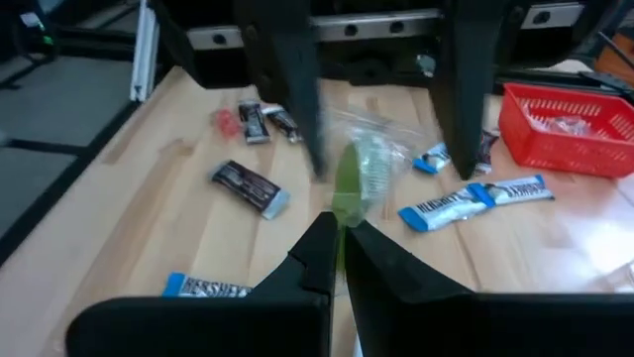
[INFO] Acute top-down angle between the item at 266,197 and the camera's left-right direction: 34°
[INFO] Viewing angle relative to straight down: 48°
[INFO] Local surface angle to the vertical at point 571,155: 7°
